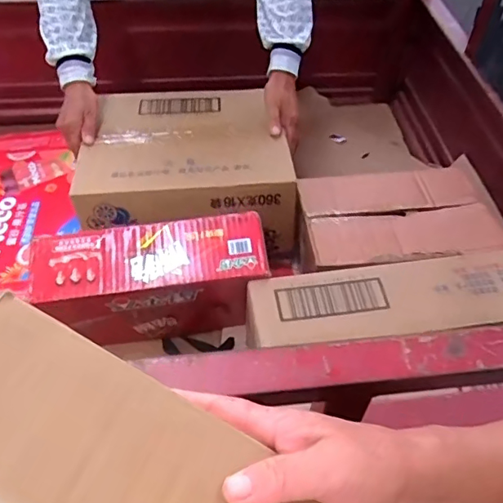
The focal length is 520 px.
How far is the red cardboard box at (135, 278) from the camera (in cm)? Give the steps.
Edge pixels: (29, 297), (268, 265)
Physical size: about 37.9 cm
Apparent size = sqrt((268 - 29)^2 + (297 - 265)^2) = 241 px
Distance from the camera = focal length * physical size / apparent size = 520 * 37.9 / 241 = 81.8 cm
